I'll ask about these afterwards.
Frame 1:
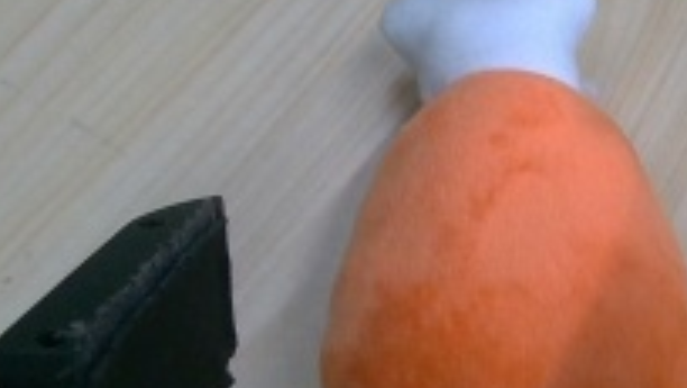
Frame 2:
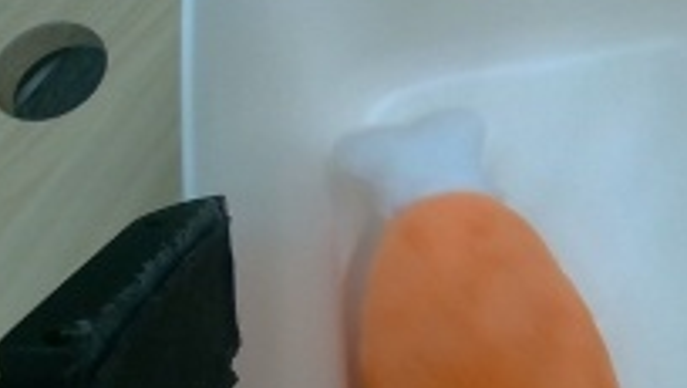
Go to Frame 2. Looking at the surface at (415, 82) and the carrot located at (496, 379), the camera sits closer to the carrot located at (496, 379).
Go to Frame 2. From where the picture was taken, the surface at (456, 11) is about 26.2 centimetres away.
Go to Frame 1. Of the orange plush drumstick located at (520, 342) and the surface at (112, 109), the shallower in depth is the orange plush drumstick located at (520, 342).
